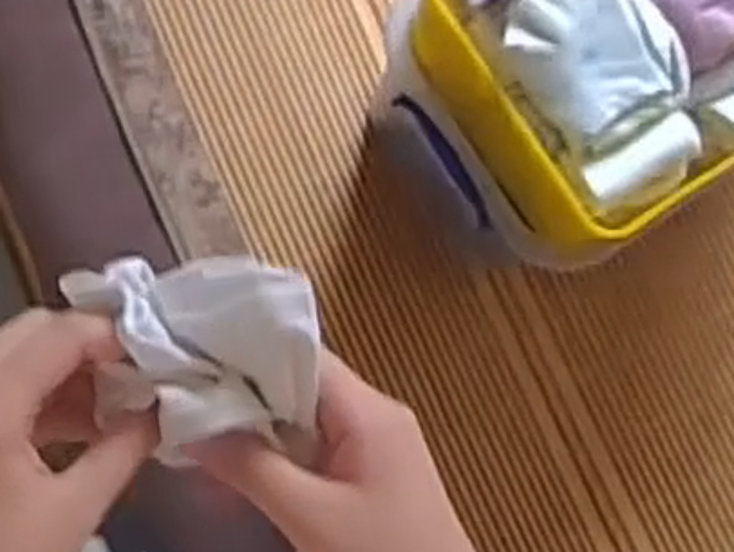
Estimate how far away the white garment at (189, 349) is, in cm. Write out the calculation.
Edge pixels: (62, 295), (315, 295)
True span ≈ 9.1 cm
Span in the image = 315 − 62 = 253 px
Focal length ≈ 1270 px
Depth = focal length × true span ÷ span in the image = 1270 × 9.1 ÷ 253 = 45.7 cm
